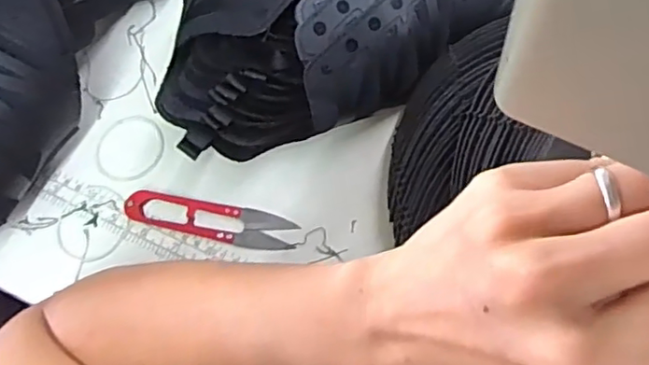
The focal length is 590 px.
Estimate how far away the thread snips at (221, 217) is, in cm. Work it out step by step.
Edge pixels: (123, 210), (296, 242)
Actual span: about 12.3 cm
Span in pixels = sqrt((296 - 123)^2 + (242 - 210)^2) = 176 px
Depth = focal length * actual span / span in pixels = 590 * 12.3 / 176 = 41.2 cm
